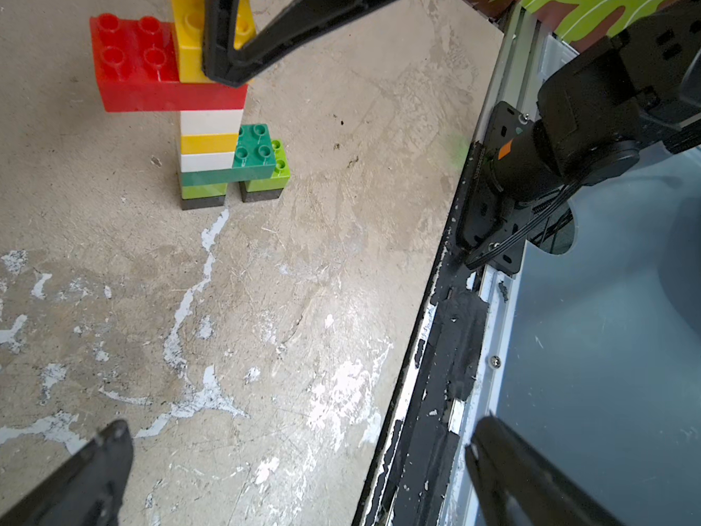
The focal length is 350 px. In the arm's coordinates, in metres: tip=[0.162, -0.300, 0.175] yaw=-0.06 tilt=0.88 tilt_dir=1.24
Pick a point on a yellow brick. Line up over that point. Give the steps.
Yellow brick: pixel (196, 144)
Going straight down, the gripper lands at: (236, 407)
Offset right in the picture: about -0.041 m
Offset up in the picture: about 0.128 m
Picture right, in the arm's axes = (cos(yaw), sin(yaw)) = (cos(-0.06), sin(-0.06)) = (0.998, -0.060)
Picture up, in the arm's axes = (-sin(yaw), cos(yaw)) = (0.060, 0.998)
Move = offset right * picture right + offset up * picture up = -0.041 * (0.998, -0.060) + 0.128 * (0.060, 0.998) = (-0.033, 0.130) m
Target = tip + move = (0.162, -0.300) + (-0.033, 0.130) = (0.129, -0.170) m
Length of the move = sqrt((-0.033)^2 + 0.130^2) = 0.134 m
Already lined up (within 0.02 m)? 0.134 >= 0.02, so no
